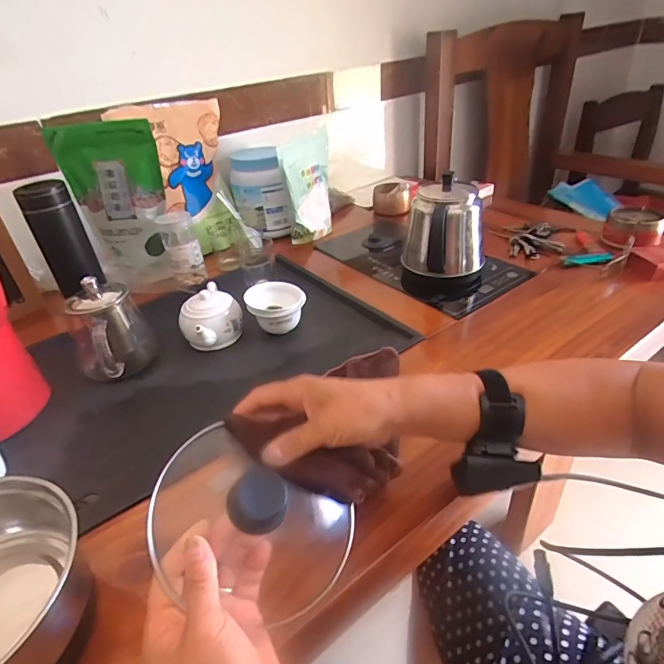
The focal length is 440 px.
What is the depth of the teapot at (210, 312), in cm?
60.3
